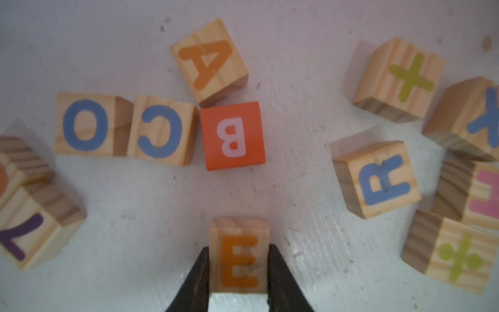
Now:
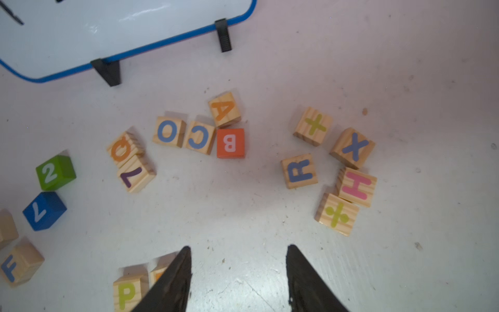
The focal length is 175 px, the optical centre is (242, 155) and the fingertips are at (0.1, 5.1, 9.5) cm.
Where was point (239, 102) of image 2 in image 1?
[241, 42]
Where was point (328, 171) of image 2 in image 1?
[423, 169]
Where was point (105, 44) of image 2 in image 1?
out of view
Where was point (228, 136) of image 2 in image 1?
[227, 122]
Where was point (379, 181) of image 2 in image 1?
out of view
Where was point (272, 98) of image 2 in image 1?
[305, 30]
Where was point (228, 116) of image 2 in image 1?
[222, 77]
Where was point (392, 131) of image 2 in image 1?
out of view
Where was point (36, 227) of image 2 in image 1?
out of view
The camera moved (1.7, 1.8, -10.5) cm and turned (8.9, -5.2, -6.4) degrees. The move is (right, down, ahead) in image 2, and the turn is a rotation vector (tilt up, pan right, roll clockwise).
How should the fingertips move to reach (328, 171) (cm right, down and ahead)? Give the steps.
Match in image 1: (423, 169)
Lens distortion: small
Corrected for the turn = (423, 169) rotated by (-8.9, 5.2, 6.4) degrees = (462, 224)
Parallax in x = 462 − 328 = 134 px
Pixels from centre = 462 − 242 = 220 px
Depth = (focal length × move right − pixels from centre × move ahead) / parallax = (175 × 1.7 − 220 × (-10.5)) / 134 = (297.5 − (-2310)) / 134 = 2607.5 / 134 = 19.5 cm
Right of the camera = (x − centre x) × depth / focal length = (328 − 242) × 19.5 / 175 = 9.6 cm
Down from the camera = (y − centre y) × depth / focal length = (171 − 155) × 19.5 / 175 = 1.8 cm
From the fingertips = (right, down, depth) − fingertips = (9.6, 1.8, 19.5) − (0.1, 5.1, 9.5) = (9.5, -3.3, 10.0) cm
If I closed now, would that point be between the fingertips? no
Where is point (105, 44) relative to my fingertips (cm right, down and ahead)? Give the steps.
Match in image 1: out of view, so can't triangulate
Depth by eye ≈ 20.2 cm
Right of the camera ≈ -15.9 cm
Down from the camera ≈ -12.0 cm
From the fingertips = (right, down, depth) − fingertips = (-15.9, -12.0, 20.2) − (0.1, 5.1, 9.5) = (-16.0, -17.1, 10.7) cm
If I closed now, would that point be between the fingertips? no
